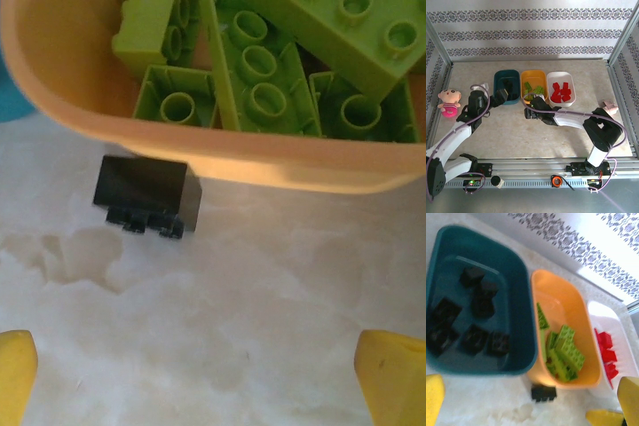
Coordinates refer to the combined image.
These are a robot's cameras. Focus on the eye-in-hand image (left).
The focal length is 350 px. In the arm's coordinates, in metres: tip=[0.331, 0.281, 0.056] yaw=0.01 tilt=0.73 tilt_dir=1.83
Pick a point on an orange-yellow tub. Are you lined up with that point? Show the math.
Orange-yellow tub: at (53, 80)
Spot straight below the gripper: (220, 335)
Gap right in the image ≈ -0.043 m
Gap up in the image ≈ 0.080 m
Image right, in the arm's axes = (cos(yaw), sin(yaw)) = (cos(0.01), sin(0.01)) = (1.000, 0.010)
Image up, in the arm's axes = (-sin(yaw), cos(yaw)) = (-0.010, 1.000)
Move = gap right · image right + gap up · image up = -0.043 · (1.000, 0.010) + 0.080 · (-0.010, 1.000) = (-0.044, 0.080) m
New position = tip + move = (0.331, 0.281) + (-0.044, 0.080) = (0.287, 0.361) m
Distance to move = √((-0.044)² + 0.080²) = 0.091 m
Lined up (within 0.02 m)? 0.091 ≥ 0.02, so no
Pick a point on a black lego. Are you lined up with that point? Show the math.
Black lego: at (147, 196)
Spot straight below the gripper: (220, 335)
Gap right in the image ≈ -0.019 m
Gap up in the image ≈ 0.047 m
Image right, in the arm's axes = (cos(yaw), sin(yaw)) = (cos(0.01), sin(0.01)) = (1.000, 0.010)
Image up, in the arm's axes = (-sin(yaw), cos(yaw)) = (-0.010, 1.000)
Move = gap right · image right + gap up · image up = -0.019 · (1.000, 0.010) + 0.047 · (-0.010, 1.000) = (-0.019, 0.047) m
New position = tip + move = (0.331, 0.281) + (-0.019, 0.047) = (0.312, 0.328) m
Distance to move = √((-0.019)² + 0.047²) = 0.051 m
Lined up (within 0.02 m)? 0.051 ≥ 0.02, so no
